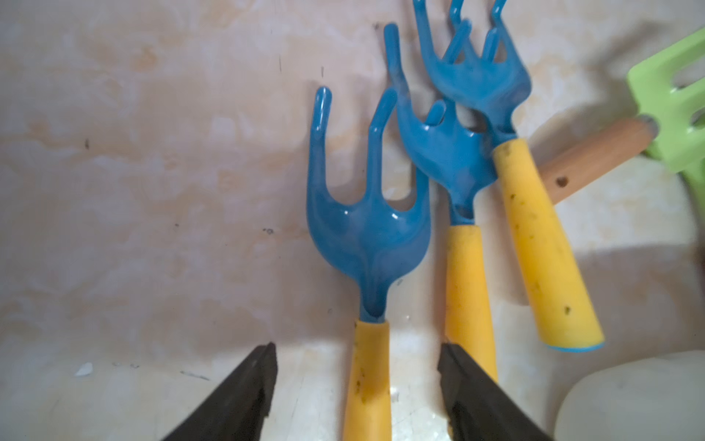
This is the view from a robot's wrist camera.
How far should the end effector advance along its axis to be level with the yellow handle at pixel (x=559, y=299)? In cm, please.
Answer:
About 3.0 centimeters.
Is the pointing axis of your fingers within 5 centimeters of the yellow handle at pixel (x=559, y=299)?
Answer:
No.
